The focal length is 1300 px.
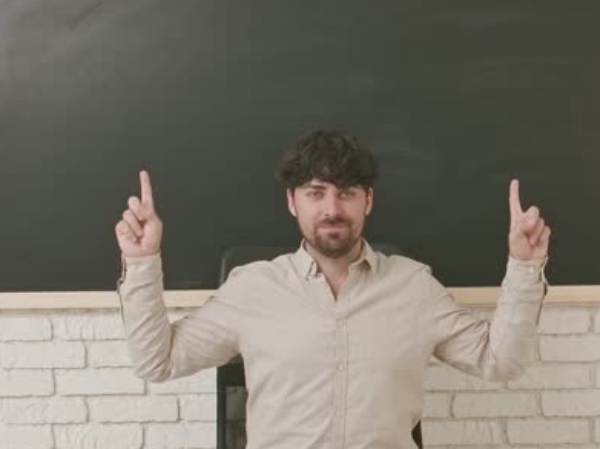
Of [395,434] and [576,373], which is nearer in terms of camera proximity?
[395,434]

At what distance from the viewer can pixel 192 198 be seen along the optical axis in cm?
346

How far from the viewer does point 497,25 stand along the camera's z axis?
346cm

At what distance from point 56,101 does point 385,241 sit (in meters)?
0.95

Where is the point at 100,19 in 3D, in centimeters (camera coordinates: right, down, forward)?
(-53, -54, 345)

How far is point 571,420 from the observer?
3540 millimetres

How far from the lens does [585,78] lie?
347cm

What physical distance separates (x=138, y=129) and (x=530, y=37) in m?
1.07

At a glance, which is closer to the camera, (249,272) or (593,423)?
(249,272)

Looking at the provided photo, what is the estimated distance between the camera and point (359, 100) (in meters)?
3.46

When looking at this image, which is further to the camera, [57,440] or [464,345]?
[57,440]

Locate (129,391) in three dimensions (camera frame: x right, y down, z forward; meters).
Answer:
(-0.46, 0.45, 3.51)

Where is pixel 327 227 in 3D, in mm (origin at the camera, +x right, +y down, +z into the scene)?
(62, 7, 2902)

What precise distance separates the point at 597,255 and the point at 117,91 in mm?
1358

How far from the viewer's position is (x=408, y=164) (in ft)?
11.4

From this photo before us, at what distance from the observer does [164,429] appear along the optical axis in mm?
3519

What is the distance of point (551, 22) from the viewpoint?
346 centimetres

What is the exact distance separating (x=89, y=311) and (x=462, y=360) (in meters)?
1.08

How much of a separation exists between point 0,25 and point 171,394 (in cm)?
108

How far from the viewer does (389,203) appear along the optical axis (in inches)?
137

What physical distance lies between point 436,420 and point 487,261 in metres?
0.46
